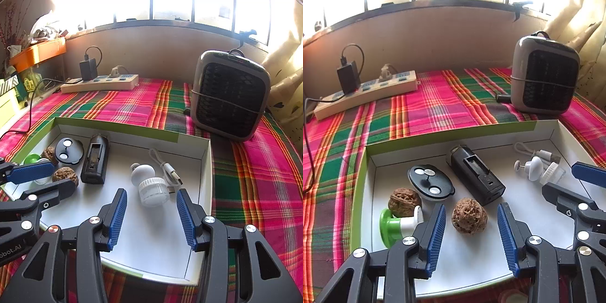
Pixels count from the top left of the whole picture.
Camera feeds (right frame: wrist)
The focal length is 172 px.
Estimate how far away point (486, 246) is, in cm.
13.2
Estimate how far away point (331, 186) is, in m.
0.158
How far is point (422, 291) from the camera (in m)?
0.102
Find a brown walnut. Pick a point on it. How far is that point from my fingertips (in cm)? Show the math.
Where the fingertips would meet: at (470, 208), depth ≈ 13.1 cm
Brown walnut: at (469, 220), depth ≈ 12.1 cm
Ahead = object depth - fingertip depth = 12.1 - 13.1 = -1.0 cm
Right of the fingertips ≈ 0.0 cm
Down from the fingertips ≈ 0.6 cm
Straight-line distance = √(ahead² + right² + down²) = √((-1.0)² + 0.0² + 0.6²) = 1.2 cm
